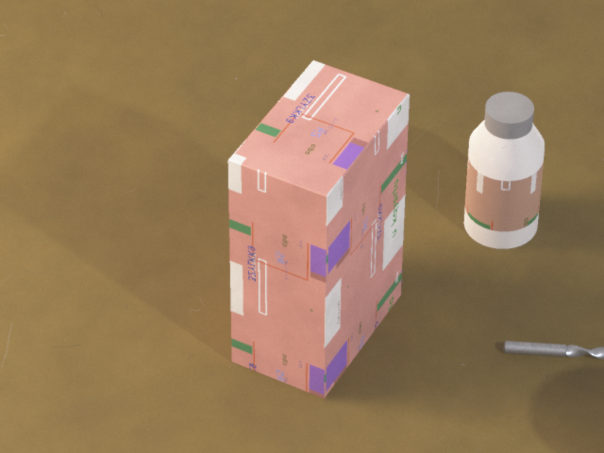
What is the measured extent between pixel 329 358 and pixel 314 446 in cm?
5.4

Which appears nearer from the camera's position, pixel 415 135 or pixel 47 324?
pixel 47 324

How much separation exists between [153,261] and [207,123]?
13.7 cm

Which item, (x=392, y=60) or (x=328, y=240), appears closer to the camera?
(x=328, y=240)

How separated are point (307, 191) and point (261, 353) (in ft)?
0.49

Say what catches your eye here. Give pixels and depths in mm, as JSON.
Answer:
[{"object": "bottle", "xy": [504, 174], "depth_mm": 1639}]

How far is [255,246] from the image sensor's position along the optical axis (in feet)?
5.02

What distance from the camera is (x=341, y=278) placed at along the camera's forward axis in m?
1.54

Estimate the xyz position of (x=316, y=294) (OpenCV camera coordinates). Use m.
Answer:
(0.008, 0.040, 1.531)

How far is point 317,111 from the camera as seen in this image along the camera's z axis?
5.006 feet

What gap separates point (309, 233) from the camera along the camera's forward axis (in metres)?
1.50

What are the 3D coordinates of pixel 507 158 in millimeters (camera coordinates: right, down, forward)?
(127, -42, 1635)

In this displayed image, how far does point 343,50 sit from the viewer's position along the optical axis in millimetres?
1826

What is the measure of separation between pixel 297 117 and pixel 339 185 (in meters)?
0.06

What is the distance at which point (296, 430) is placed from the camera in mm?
1569

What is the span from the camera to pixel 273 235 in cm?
151.7

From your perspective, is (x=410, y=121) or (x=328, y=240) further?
(x=410, y=121)

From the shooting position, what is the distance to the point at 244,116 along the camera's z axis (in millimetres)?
1775
